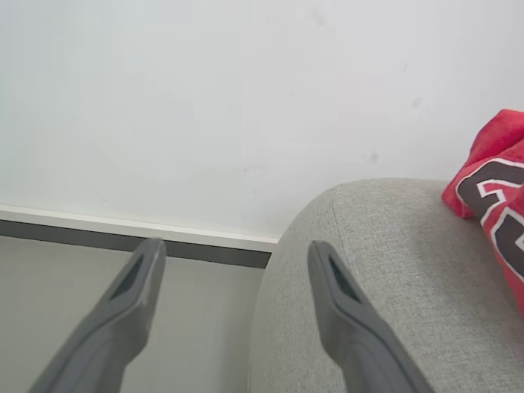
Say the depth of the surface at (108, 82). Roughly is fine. ~52 centimeters
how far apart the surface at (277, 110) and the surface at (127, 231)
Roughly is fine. ~34 centimeters
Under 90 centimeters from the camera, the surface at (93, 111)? Yes
